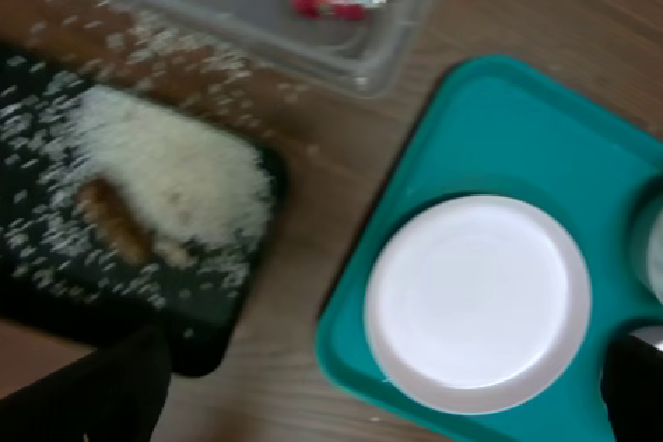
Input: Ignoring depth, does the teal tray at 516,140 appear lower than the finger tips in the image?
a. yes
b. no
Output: b
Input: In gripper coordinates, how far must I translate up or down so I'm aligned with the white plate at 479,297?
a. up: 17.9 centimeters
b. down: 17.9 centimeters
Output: b
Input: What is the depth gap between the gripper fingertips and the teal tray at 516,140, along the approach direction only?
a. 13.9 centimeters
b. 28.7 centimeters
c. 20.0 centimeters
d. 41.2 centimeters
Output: b
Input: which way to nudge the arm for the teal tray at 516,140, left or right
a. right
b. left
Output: a
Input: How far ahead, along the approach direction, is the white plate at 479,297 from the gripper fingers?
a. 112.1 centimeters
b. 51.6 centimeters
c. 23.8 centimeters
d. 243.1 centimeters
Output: c
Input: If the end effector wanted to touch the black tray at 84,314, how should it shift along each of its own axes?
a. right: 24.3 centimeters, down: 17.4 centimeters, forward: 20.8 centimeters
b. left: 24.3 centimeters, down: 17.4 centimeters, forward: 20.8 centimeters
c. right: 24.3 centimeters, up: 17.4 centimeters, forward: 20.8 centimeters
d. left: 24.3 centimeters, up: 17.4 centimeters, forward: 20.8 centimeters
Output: b
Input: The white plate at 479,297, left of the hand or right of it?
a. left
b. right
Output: b
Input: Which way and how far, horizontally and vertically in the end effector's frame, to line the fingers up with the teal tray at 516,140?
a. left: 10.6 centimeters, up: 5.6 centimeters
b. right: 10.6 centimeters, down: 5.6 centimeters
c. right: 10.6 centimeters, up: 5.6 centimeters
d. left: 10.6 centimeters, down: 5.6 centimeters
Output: b
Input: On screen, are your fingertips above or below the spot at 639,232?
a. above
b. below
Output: b
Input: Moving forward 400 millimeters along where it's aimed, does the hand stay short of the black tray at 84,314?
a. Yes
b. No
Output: b
